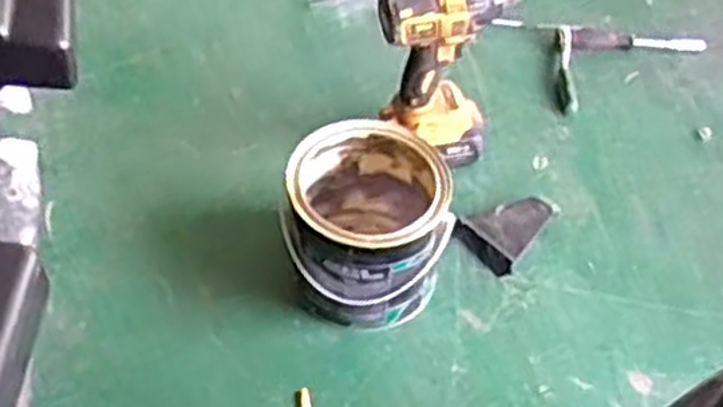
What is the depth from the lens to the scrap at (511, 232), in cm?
112.7
